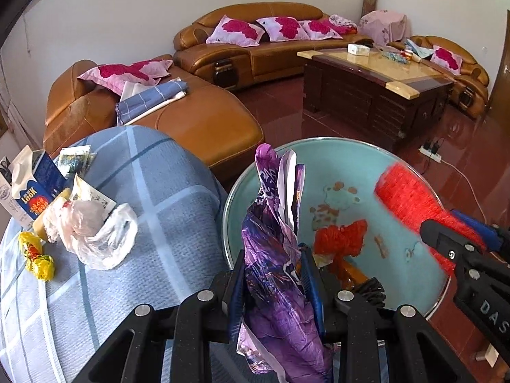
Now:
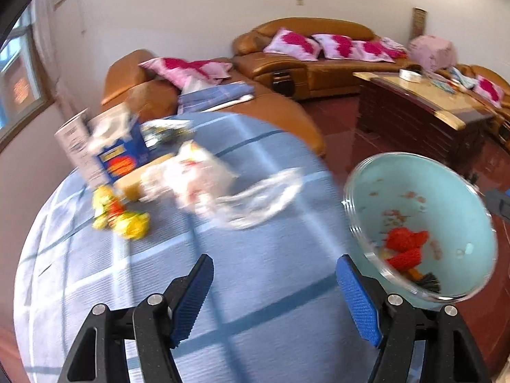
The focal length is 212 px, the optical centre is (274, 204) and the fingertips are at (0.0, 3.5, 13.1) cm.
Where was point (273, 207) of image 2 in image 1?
[124, 246]
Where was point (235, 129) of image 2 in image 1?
[126, 146]
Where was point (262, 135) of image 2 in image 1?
[143, 150]
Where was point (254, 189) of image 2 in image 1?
[108, 228]
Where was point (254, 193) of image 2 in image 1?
[109, 232]
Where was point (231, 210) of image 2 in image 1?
[98, 250]
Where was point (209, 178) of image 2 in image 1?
[78, 218]
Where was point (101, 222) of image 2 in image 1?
[29, 266]
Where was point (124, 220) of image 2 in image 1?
[36, 265]
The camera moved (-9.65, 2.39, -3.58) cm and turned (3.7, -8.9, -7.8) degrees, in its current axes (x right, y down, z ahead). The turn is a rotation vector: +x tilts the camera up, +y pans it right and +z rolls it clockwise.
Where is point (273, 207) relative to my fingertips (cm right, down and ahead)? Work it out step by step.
Match in image 1: (124, 246)
Lens distortion: too large to triangulate
Depth ≈ 18.1 cm
Right of the camera = (x − centre x) × depth ÷ focal length = (273 − 274) × 18.1 ÷ 212 = -0.1 cm
Down from the camera = (y − centre y) × depth ÷ focal length = (207 − 204) × 18.1 ÷ 212 = 0.3 cm
From the fingertips = (right, down, depth) − fingertips = (-0.1, 0.3, 18.1) − (0.0, 3.5, 13.1) = (-0.1, -3.2, 5.0) cm
Would the fingertips close on that exact spot? no
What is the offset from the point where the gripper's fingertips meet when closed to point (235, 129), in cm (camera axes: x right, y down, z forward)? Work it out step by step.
Match in image 1: (126, 146)
Lens distortion: too large to triangulate
Depth ≈ 30.4 cm
Right of the camera ≈ -6.0 cm
Down from the camera ≈ -11.3 cm
From the fingertips = (right, down, depth) − fingertips = (-6.0, -11.3, 30.4) − (0.0, 3.5, 13.1) = (-6.0, -14.8, 17.3) cm
Would the fingertips close on that exact spot? no
